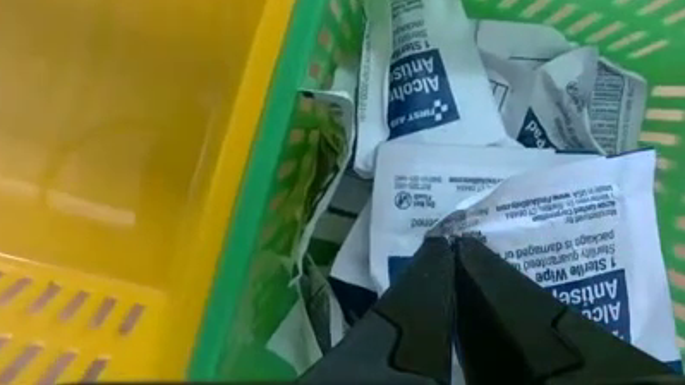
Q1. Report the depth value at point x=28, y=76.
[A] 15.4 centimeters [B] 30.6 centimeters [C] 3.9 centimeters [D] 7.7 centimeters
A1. A

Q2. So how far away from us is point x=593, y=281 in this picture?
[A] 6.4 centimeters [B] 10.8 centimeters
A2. B

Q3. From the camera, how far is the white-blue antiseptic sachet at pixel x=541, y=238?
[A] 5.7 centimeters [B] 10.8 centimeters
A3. B

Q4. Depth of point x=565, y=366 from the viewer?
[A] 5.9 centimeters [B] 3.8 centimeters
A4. A

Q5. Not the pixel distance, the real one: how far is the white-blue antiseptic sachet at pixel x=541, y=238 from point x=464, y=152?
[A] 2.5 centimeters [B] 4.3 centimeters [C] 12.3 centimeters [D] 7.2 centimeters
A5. A

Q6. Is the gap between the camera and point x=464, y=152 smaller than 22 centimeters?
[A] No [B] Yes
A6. B

